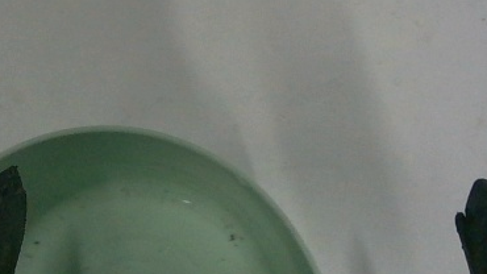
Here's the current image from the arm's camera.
camera image wise should i go up or down to be aiming at the green bowl at (161, 260)
down
Which way is the green bowl at (161, 260), left or right of the gripper jaws?
left
How far should the end effector advance along its axis to be level with the green bowl at (161, 260)?
0.045 m
